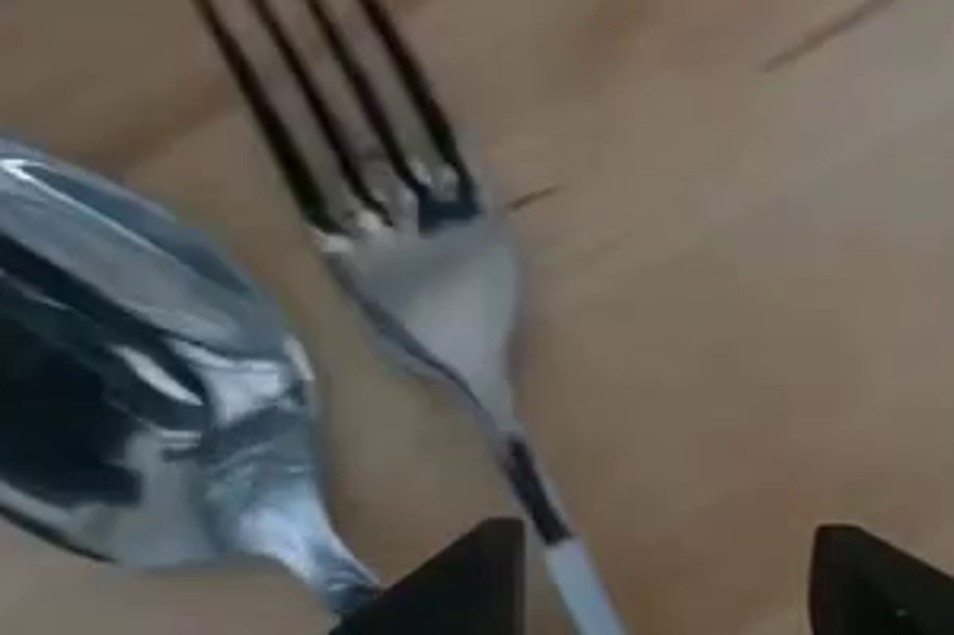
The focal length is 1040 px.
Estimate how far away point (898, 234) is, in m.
0.128
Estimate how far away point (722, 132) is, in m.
0.127
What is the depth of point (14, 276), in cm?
11.6
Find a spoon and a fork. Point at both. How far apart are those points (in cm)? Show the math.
Spoon: pixel (49, 327), depth ≈ 11.7 cm
Fork: pixel (387, 189), depth ≈ 12.4 cm
Difference in the image plane ≈ 4.1 cm
Depth difference = 12.4 − 11.7 = 0.7 cm
Total distance = √(difference in the image plane² + depth difference²) = √(4.1² + 0.7²) = 4.2 cm
